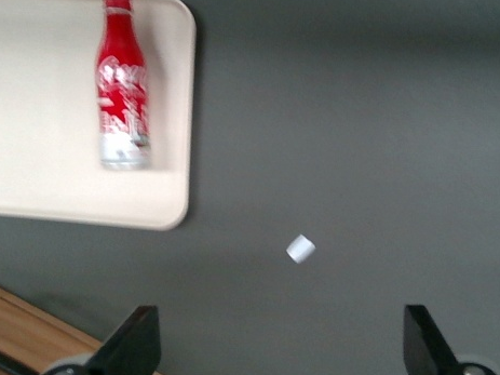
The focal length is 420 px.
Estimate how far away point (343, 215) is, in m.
0.489
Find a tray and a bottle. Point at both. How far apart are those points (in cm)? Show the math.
Tray: at (25, 42), depth ≈ 48.8 cm
Bottle: at (121, 69), depth ≈ 44.5 cm
Difference across the image ≈ 14.0 cm
Depth difference = 48.8 - 44.5 = 4.3 cm
Distance = √(difference across the image² + depth difference²) = √(14.0² + 4.3²) = 14.6 cm
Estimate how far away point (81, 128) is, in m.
0.495
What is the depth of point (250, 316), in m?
0.507
